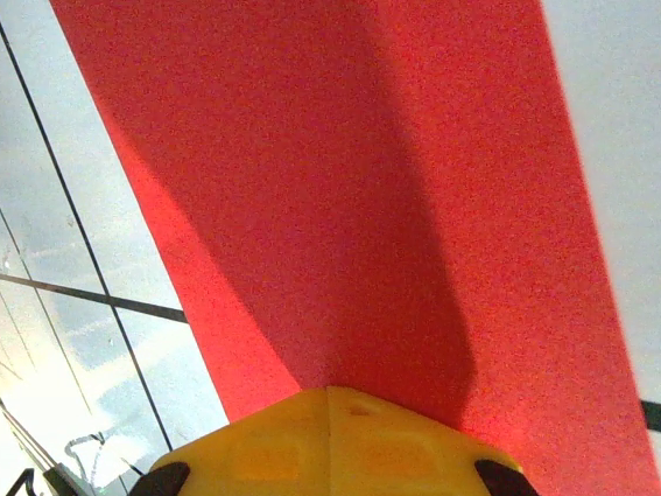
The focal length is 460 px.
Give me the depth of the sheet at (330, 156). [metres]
0.070 metres
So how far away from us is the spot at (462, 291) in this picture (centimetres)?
6.4 centimetres
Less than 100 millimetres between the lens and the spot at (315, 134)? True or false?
true
